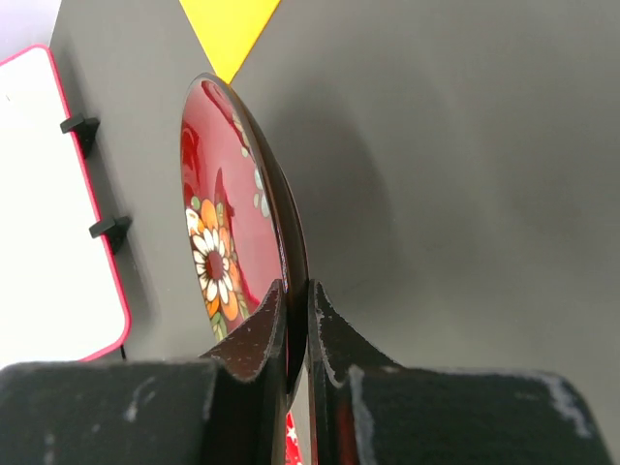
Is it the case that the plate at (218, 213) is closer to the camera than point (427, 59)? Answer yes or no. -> No.
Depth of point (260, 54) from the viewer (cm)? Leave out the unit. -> 25.2
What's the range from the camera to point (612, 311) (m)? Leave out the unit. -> 0.137
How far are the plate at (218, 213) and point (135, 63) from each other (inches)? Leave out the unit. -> 10.6
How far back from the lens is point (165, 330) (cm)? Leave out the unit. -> 37.9
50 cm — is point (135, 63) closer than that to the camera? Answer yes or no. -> Yes.
